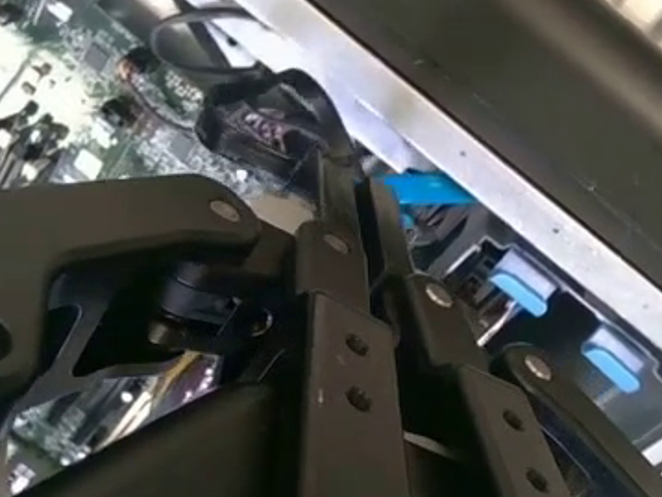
Question: Which object has the greater depth, pixel (511, 302) or pixel (661, 21)? Answer in a sentence.
Answer: Pixel (661, 21) sits farther back.

Question: How far does the camera sit from pixel (180, 200)? Tell me briefly.
Answer: Estimated at 11.1 cm.

Question: For the log: distance between pixel (222, 287) and pixel (476, 34)? Tell me briefly.
Answer: Close to 8.5 cm.

Question: nearer the camera? pixel (222, 287) or pixel (21, 209)
Answer in a sentence.
Answer: Pretty sure it's pixel (21, 209).

Question: What's the camera's distance to pixel (627, 329)? Tell me briefly.
Answer: 19.1 cm or so.

Question: Depth of pixel (476, 34) from the viewer? Answer in a sentence.
Answer: It's 15.7 cm away.

Question: Give an estimate of the distance between pixel (180, 200) and pixel (21, 209). Tell me briefly.
Answer: Somewhere around 2.7 cm.

Question: How far is it from pixel (511, 302) over to pixel (661, 21)? Answer in a sentence.
Answer: That's roughly 16.1 cm.

